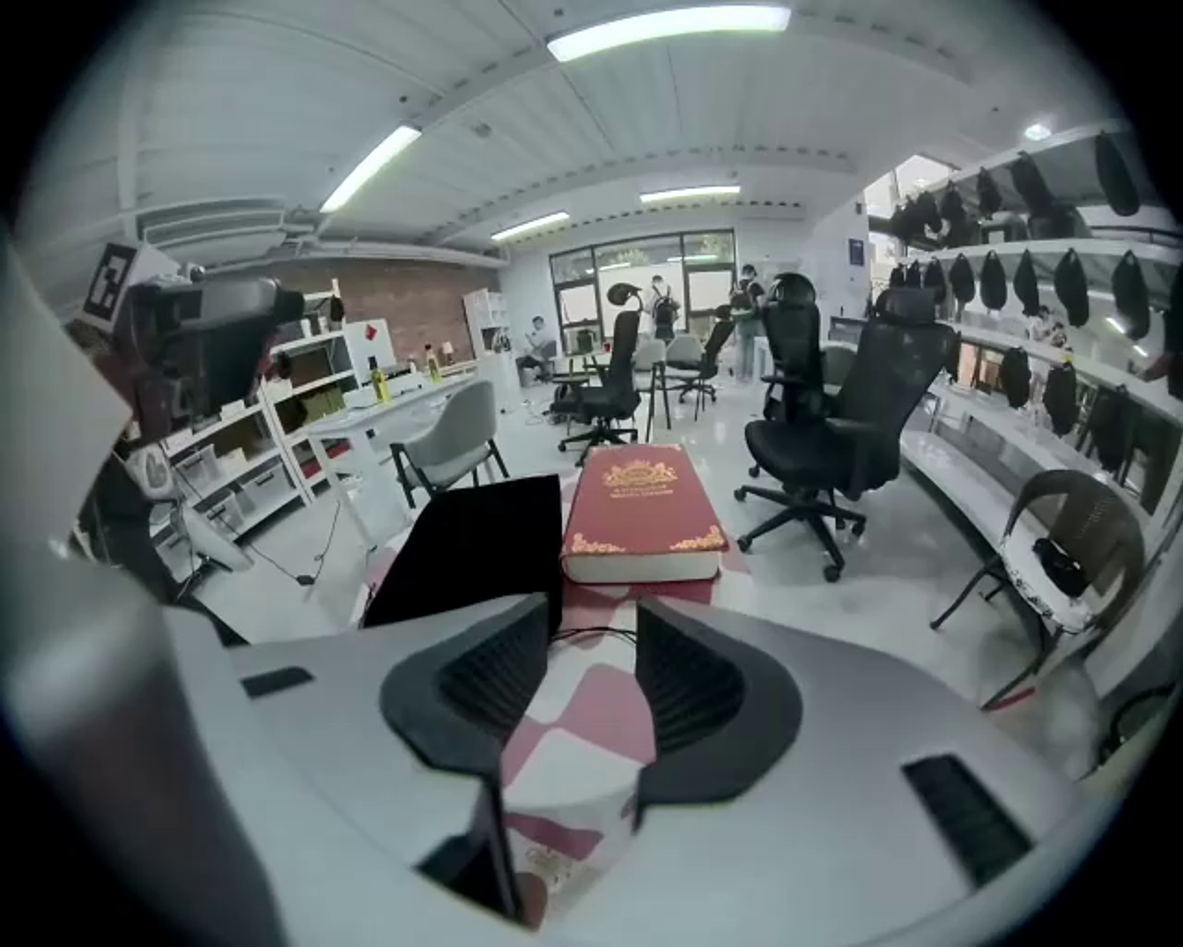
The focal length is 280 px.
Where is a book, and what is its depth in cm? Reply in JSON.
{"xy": [642, 520], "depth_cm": 30.9}
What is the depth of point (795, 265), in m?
3.181
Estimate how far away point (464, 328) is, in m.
4.474
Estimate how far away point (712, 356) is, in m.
2.798
